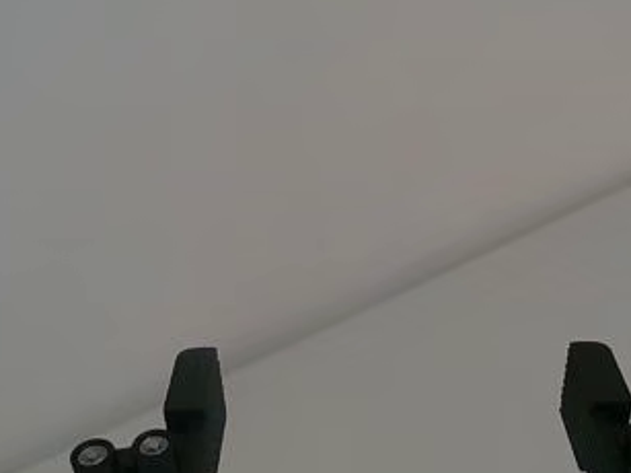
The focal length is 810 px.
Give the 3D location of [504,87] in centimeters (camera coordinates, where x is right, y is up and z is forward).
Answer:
(10.3, 8.0, 43.7)

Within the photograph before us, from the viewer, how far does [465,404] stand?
1.053ft

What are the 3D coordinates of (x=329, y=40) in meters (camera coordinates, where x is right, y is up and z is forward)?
(0.007, 0.092, 0.386)

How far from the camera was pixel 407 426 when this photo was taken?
0.314 metres

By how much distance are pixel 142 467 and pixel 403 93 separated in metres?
0.309

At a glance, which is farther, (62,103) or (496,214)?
(496,214)

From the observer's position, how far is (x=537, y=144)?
1.514 feet

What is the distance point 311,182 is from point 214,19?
0.095m

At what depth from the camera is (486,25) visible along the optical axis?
415 mm

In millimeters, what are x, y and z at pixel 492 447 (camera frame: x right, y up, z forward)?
(67, -79, 298)

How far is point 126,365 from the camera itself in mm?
392

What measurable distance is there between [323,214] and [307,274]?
1.29 inches

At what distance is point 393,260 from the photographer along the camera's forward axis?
446 millimetres

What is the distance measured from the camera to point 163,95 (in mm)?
360

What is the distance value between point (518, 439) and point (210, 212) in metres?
0.180

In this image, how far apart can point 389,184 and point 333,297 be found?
0.067m

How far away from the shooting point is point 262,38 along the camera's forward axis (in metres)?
0.373

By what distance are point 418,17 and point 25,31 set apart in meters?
0.181

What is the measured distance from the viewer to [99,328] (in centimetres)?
37.9
